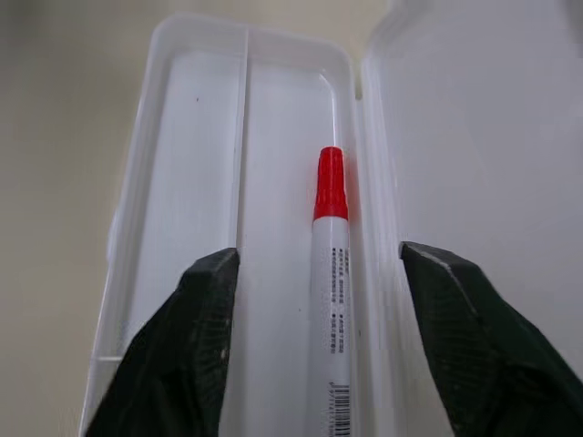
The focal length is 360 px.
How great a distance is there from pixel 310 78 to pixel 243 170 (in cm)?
6.3

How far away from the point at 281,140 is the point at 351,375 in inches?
3.90

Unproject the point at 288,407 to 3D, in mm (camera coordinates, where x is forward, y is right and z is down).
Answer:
(121, 0, 64)

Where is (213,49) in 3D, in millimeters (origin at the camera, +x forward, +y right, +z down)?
(164, -34, -78)

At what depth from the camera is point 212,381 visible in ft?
0.238

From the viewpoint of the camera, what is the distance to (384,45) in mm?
179

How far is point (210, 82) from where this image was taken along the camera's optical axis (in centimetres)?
15.9

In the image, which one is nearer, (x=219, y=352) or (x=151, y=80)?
(x=219, y=352)

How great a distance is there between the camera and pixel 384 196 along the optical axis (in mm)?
153

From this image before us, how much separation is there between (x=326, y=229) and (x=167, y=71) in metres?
0.097

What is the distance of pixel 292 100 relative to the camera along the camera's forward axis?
169 mm

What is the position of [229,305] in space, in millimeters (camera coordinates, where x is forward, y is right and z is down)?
(87, -14, 21)

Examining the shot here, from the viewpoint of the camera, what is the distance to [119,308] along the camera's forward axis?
0.375ft

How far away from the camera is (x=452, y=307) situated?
7.2 centimetres

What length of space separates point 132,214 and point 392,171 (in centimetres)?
10.8

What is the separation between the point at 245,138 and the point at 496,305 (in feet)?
0.383

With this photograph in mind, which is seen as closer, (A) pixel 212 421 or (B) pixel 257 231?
(A) pixel 212 421

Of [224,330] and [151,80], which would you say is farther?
[151,80]

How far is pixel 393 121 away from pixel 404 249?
8.9 cm

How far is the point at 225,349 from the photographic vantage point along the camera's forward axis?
0.272 feet

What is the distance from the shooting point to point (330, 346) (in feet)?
0.390
